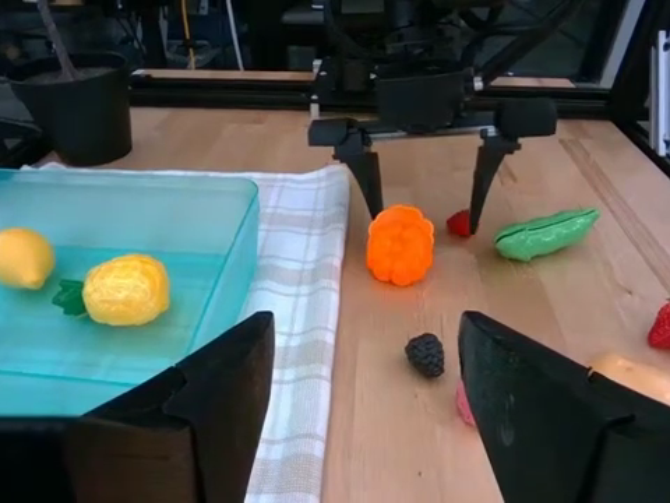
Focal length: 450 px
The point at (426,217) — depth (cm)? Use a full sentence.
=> The estimated depth of the point at (426,217) from the camera is 42.6 cm.
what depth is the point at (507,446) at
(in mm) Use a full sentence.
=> Seen from the camera, the point at (507,446) lies at a depth of 82 mm.
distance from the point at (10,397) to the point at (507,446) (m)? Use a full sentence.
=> The real-world distance between the point at (10,397) and the point at (507,446) is approximately 0.226 m.
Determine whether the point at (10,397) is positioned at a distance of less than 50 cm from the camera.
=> yes
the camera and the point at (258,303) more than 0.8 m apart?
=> no
